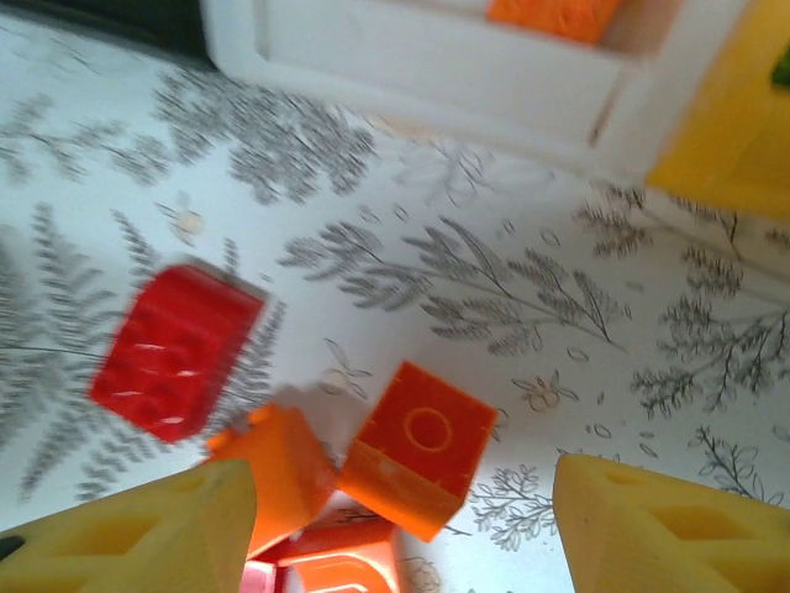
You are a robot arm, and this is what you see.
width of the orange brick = 30 millimetres
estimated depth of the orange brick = 124 millimetres
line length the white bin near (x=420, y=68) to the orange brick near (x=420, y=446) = 95 millimetres
